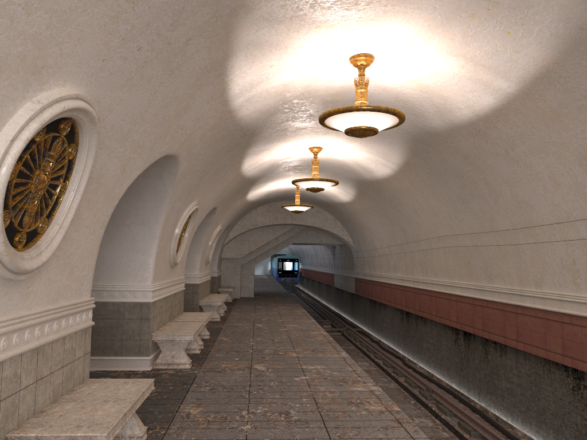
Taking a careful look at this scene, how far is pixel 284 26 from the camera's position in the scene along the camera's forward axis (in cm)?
480

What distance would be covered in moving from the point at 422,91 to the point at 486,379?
17.9ft

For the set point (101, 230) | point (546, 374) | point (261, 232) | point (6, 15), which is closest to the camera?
point (6, 15)

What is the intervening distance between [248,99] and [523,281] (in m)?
4.92

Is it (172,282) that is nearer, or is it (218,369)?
(218,369)

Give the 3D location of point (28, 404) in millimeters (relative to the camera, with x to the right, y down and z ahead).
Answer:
(-1797, 1249, 3446)

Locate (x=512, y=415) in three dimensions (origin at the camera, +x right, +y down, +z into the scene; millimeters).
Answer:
(3536, 3157, 8197)

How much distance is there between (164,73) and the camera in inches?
163

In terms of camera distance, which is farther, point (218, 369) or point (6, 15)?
point (218, 369)

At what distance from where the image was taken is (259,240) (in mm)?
21014

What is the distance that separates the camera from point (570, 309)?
6565mm

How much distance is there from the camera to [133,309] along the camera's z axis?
291 inches

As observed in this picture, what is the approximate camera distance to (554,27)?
448cm

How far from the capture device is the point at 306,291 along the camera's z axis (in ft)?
141

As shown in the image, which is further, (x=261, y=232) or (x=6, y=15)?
(x=261, y=232)

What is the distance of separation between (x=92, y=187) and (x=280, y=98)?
138 inches

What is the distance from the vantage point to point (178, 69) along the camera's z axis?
4311 mm

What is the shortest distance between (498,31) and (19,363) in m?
4.90

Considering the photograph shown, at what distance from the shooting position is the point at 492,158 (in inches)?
285

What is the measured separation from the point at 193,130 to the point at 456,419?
21.2 feet

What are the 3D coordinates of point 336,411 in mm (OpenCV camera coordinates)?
(459, 2055, 5463)

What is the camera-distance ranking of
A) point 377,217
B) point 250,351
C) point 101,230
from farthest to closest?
point 377,217 → point 250,351 → point 101,230

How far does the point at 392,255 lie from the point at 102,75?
41.0ft
